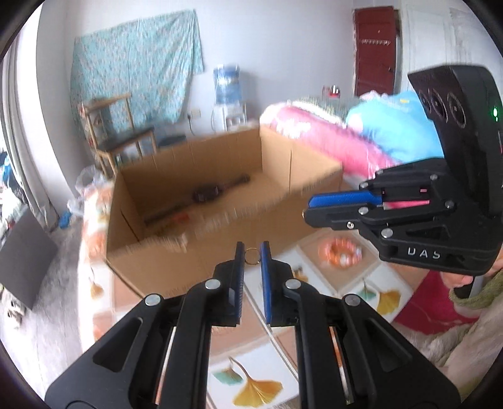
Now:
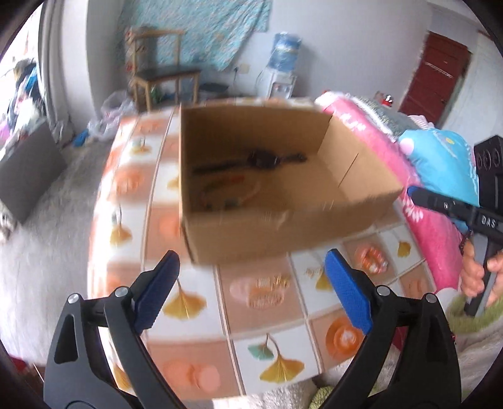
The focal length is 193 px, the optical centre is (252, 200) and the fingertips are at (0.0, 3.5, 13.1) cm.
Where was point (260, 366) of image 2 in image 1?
[230, 390]
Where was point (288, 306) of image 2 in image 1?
[248, 326]
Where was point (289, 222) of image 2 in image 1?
[196, 242]
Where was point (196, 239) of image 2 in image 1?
[125, 273]
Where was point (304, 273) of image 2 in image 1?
[257, 290]
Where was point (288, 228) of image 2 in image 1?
[205, 248]
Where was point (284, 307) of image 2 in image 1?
[244, 328]
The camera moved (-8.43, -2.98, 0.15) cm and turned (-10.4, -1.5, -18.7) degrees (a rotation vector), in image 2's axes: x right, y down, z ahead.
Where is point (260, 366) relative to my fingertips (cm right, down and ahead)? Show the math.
Same point in image 1: (230, 390)
Lens distortion: too large to triangulate
Estimated depth ≈ 15.4 cm
Right of the camera ≈ 0.8 cm
Down from the camera ≈ 18.2 cm
Offset = (right, down, depth) − fingertips = (0.8, 18.2, 15.4) − (0.0, 3.5, 13.1) = (0.8, 14.7, 2.3) cm
Would the fingertips close on that exact spot? no
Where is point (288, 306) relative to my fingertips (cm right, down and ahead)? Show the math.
Same point in image 1: (248, 326)
Lens distortion: too large to triangulate
Estimated depth ≈ 20.8 cm
Right of the camera ≈ 4.4 cm
Down from the camera ≈ 13.0 cm
Offset = (right, down, depth) − fingertips = (4.4, 13.0, 20.8) − (0.0, 3.5, 13.1) = (4.4, 9.5, 7.7) cm
Would the fingertips close on that exact spot? no
